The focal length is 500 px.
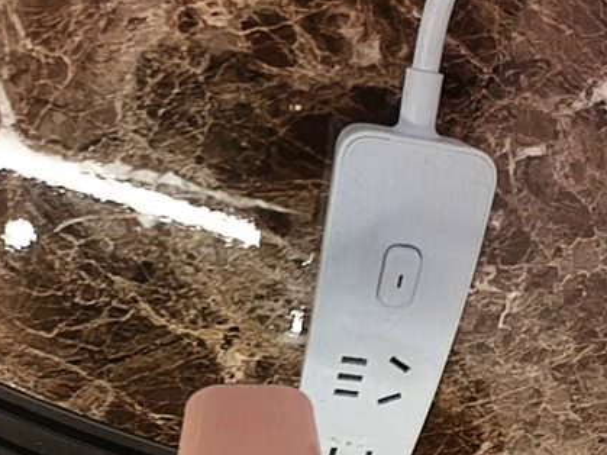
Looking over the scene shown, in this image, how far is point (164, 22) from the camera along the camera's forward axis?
13.8 cm

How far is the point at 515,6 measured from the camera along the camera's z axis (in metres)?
0.135

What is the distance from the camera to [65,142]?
15.2 centimetres

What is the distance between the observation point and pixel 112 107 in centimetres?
14.8

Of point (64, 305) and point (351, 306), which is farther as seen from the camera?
point (64, 305)

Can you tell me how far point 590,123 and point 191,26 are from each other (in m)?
0.131

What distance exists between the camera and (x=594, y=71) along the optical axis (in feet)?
0.459

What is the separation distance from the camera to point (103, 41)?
5.51 inches

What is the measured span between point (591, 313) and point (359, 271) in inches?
4.15

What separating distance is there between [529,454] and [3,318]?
0.240 m

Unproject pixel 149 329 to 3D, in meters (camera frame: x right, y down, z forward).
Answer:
(-0.057, 0.038, 0.176)

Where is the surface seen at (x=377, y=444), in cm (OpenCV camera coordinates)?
(2.7, 7.3, 15.8)

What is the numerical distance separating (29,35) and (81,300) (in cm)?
9.9

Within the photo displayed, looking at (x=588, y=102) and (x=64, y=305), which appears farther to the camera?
(x=64, y=305)

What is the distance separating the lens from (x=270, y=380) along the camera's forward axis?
0.183 metres

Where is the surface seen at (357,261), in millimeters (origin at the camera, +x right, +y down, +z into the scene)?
(15, 9, 135)

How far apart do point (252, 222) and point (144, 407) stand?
0.096 meters

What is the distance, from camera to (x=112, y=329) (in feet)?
0.580

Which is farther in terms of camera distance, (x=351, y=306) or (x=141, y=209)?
(x=141, y=209)

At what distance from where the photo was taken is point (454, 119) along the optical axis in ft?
0.485
